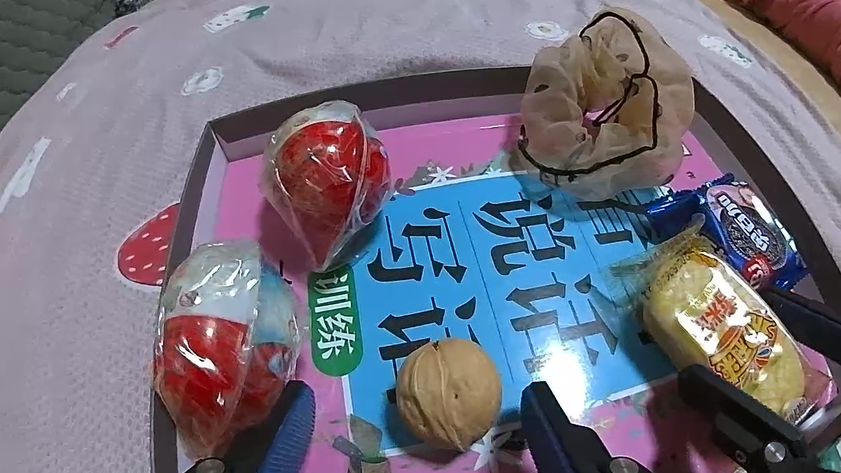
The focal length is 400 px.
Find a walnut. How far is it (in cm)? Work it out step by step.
Position in the image: (449, 393)
Endpoints: (414, 351), (485, 435)
Apparent size = √((485 - 414)² + (435 - 351)²) = 110 px
Actual size ≈ 3.3 cm
Distance = focal length × actual size / apparent size = 400 × 3.3 / 110 = 12.0 cm
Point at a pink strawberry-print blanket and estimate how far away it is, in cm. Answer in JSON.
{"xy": [363, 7], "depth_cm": 30.1}
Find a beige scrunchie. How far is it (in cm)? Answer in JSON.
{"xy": [607, 124], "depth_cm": 16.8}
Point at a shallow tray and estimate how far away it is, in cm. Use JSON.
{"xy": [203, 183], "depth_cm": 17.3}
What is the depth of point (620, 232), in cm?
17.0
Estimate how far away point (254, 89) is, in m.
0.235
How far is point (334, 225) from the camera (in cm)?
14.4
